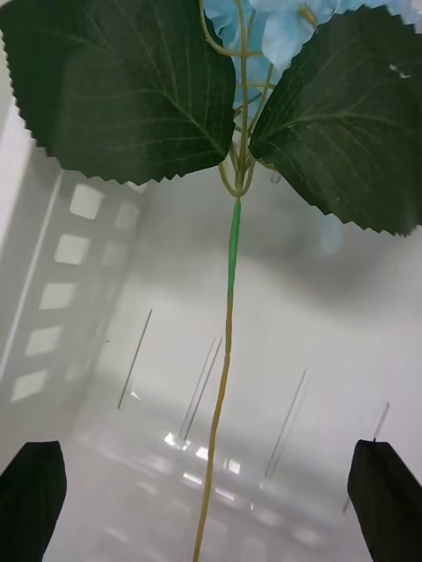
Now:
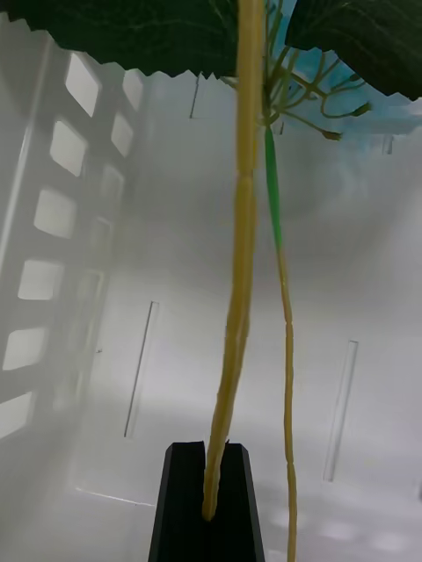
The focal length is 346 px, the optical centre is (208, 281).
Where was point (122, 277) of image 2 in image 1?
[130, 287]
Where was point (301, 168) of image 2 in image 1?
[289, 215]
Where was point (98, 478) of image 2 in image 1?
[95, 433]
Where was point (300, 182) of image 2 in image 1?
[286, 227]
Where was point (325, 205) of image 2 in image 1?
[305, 252]
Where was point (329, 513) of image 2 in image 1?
[261, 501]
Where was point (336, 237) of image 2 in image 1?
[309, 281]
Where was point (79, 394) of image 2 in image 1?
[88, 371]
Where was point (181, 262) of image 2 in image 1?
[177, 282]
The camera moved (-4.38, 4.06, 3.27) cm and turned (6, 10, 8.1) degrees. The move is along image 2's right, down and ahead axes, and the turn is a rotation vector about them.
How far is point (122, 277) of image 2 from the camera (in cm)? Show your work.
In image 1: (130, 287)
Lens distortion: small
With the camera's turn undone = (130, 287) rotated by (-6, -10, -8.1) degrees = (67, 341)
Disparity in y = 341 - 277 = 64 px
Pixels from centre = 341 - 281 = 60 px
Depth = (focal length * move down - pixels from centre * move ahead) / disparity = (346 * 4.06 - 60 * 3.27) / 64 = (1404.76 - 196.2) / 64 = 1208.56 / 64 = 18.9 cm
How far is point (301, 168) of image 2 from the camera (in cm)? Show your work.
In image 1: (289, 215)
Lens distortion: small
With the camera's turn undone = (289, 215) rotated by (-6, -10, -8.1) degrees = (219, 247)
Disparity in x = 219 - 301 = -82 px
Pixels from centre = 219 - 208 = 11 px
Depth = (focal length * move right - pixels from centre * move ahead) / disparity = (346 * (-4.38) - 11 * 3.27) / (-82) = (-1515.48 - 35.97) / (-82) = -1551.45 / (-82) = 18.9 cm
